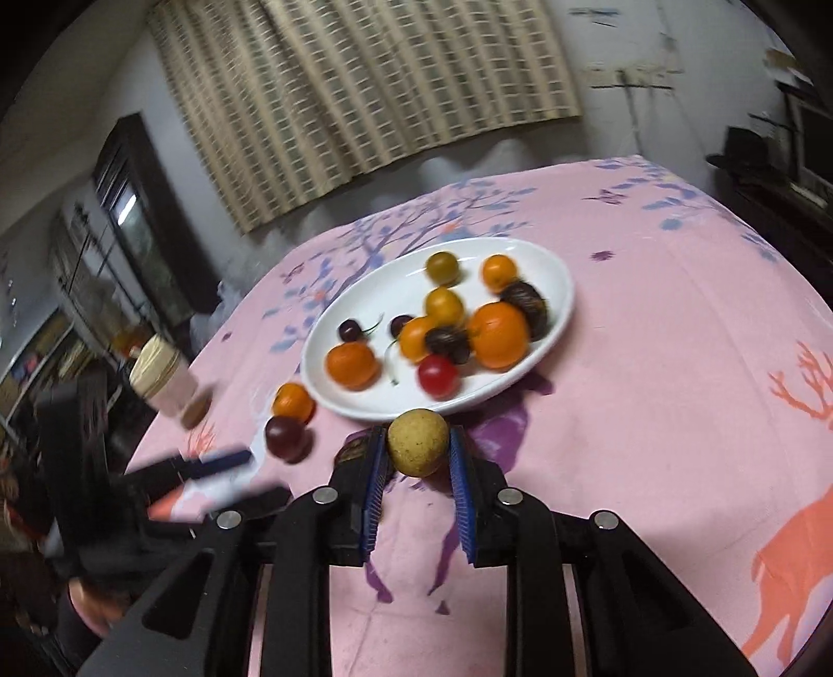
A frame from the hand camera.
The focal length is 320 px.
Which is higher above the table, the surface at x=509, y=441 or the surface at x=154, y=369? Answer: the surface at x=154, y=369
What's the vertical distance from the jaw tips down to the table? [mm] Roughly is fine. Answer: 69 mm
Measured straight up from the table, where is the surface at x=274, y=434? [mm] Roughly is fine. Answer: 29 mm
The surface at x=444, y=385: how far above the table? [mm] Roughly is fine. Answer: 21 mm
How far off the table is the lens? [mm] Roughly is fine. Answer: 174 mm
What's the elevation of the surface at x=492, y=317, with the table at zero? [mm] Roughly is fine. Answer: 45 mm
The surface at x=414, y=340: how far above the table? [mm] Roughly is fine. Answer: 30 mm
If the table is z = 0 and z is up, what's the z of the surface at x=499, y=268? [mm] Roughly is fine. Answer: 30 mm
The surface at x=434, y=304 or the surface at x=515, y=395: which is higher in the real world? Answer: the surface at x=434, y=304
